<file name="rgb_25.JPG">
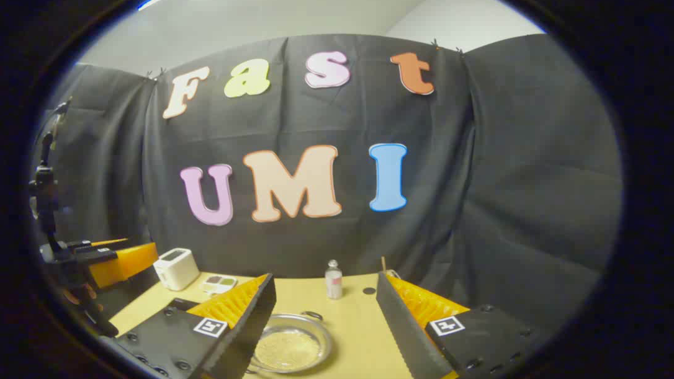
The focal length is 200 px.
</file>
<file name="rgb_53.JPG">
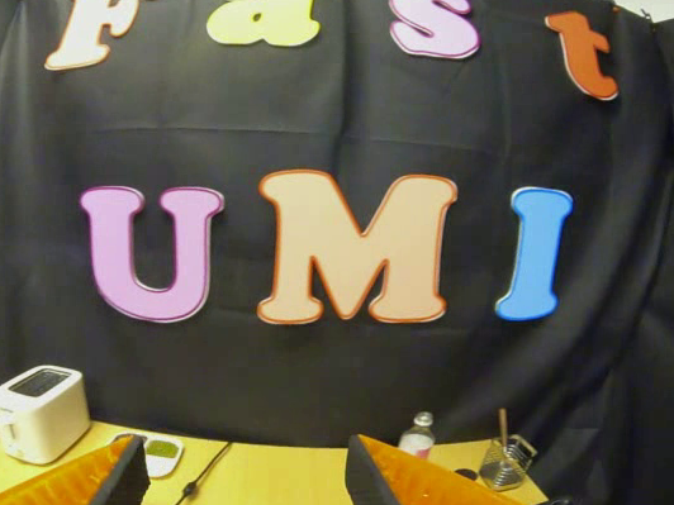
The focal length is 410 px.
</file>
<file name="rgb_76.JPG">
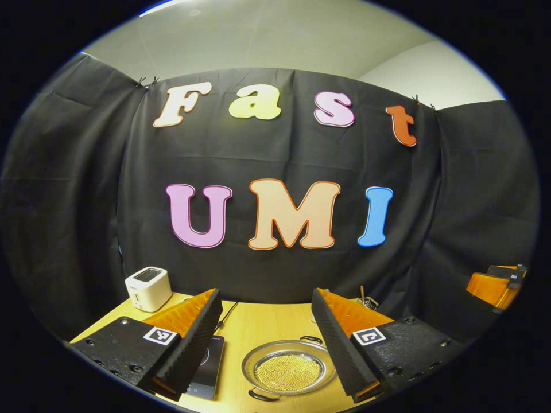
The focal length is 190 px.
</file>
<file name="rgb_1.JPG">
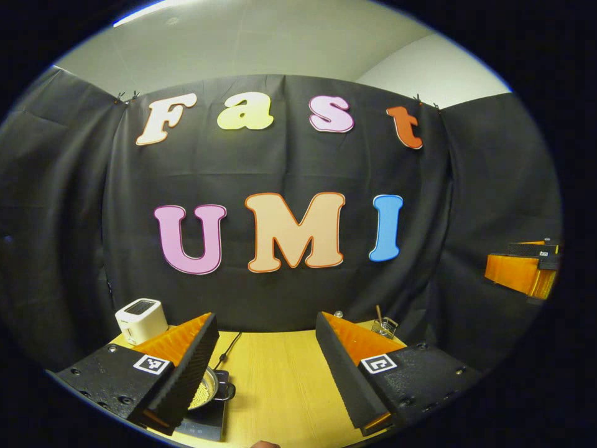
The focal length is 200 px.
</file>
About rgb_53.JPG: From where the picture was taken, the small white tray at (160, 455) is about 65 cm away.
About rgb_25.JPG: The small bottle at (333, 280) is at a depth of 65 cm.
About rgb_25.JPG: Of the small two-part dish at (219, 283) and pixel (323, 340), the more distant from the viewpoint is the small two-part dish at (219, 283).
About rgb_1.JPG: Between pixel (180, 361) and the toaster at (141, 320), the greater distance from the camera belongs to the toaster at (141, 320).
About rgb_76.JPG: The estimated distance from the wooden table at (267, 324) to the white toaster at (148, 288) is 50 cm.
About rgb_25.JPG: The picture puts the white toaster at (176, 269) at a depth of 58 cm.
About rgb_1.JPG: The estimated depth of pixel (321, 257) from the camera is 70 cm.
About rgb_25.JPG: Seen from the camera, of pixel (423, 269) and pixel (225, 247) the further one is pixel (423, 269).
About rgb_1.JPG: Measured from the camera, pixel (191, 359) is 7 cm away.
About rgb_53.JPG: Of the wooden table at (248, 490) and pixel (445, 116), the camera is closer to the wooden table at (248, 490).
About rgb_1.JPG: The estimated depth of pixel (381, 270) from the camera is 74 cm.
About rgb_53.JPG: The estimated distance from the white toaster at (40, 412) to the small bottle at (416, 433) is 67 cm.
